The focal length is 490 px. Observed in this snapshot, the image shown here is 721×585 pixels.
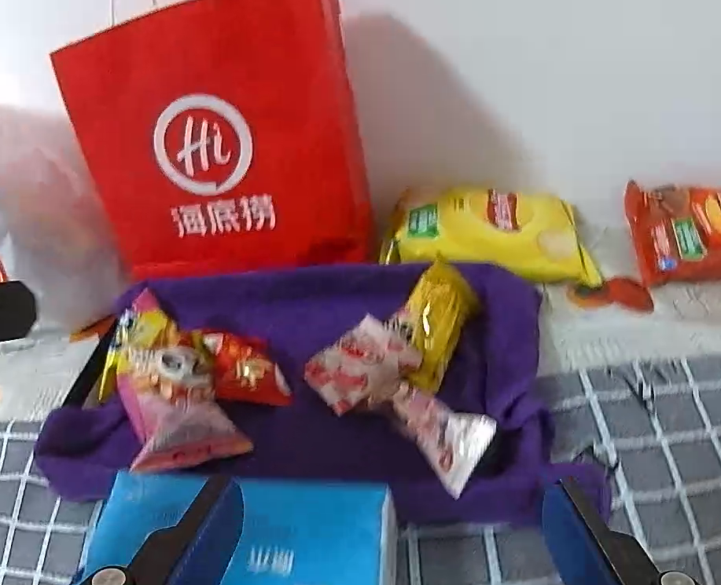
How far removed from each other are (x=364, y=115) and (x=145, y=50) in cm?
21.8

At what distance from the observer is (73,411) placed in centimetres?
31.0

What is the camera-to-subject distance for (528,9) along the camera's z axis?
0.372 metres

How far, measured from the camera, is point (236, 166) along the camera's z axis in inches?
14.17

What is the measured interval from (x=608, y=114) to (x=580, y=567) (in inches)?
18.22

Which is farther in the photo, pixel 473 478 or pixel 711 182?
pixel 711 182

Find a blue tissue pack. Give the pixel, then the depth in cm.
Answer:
[298, 577], 17.6 cm

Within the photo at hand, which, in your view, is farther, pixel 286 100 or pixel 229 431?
pixel 286 100

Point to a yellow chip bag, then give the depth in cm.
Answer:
[494, 232], 40.5 cm

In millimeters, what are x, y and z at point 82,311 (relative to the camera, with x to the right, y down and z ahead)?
(-283, 11, 436)

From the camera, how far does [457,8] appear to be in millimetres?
380

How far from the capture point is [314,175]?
0.358m

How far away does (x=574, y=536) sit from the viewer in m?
0.083

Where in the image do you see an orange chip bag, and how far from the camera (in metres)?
(699, 239), 0.377 metres

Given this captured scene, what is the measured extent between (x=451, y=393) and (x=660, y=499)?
15.4 centimetres

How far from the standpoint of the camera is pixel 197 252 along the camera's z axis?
1.360 ft

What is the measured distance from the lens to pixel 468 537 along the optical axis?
0.771ft

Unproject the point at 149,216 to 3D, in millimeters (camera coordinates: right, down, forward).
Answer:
(-185, -71, 395)

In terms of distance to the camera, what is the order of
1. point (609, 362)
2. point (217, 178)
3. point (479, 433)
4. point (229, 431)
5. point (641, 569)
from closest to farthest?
1. point (641, 569)
2. point (479, 433)
3. point (229, 431)
4. point (609, 362)
5. point (217, 178)

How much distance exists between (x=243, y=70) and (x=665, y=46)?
39.2 centimetres

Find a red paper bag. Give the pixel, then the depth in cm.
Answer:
(227, 137), 34.5 cm

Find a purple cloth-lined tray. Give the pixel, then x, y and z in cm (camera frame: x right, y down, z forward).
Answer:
(306,302), at (-4.6, 0.8, 40.7)
